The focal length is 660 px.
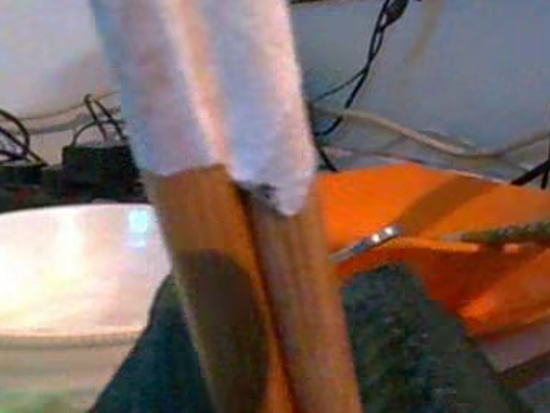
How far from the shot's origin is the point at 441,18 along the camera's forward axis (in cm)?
55.7

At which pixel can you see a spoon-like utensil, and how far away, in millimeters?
[539,228], 263 millimeters

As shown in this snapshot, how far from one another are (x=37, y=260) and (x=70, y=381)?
112 millimetres

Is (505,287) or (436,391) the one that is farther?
(505,287)

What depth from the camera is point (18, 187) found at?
0.568 m

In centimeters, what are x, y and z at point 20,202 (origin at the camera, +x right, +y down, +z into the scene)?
(-22.1, -0.3, 55.3)

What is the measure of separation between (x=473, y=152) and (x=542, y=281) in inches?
7.39

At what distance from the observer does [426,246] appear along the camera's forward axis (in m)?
0.281

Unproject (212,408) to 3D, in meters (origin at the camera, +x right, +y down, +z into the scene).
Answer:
(-0.006, 0.021, 0.065)

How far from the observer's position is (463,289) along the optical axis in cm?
31.7

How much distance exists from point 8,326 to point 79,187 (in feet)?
0.921

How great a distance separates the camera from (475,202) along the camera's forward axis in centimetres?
41.1

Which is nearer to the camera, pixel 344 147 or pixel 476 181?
pixel 476 181

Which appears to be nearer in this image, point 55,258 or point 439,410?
point 439,410

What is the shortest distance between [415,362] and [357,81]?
1.974 ft

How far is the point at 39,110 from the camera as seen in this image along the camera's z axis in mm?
738

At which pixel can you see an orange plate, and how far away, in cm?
[460,249], 28.2 cm

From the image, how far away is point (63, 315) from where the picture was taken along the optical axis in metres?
0.283

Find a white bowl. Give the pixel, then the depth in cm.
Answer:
(25, 297), 28.5 cm

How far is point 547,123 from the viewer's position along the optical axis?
48.1cm
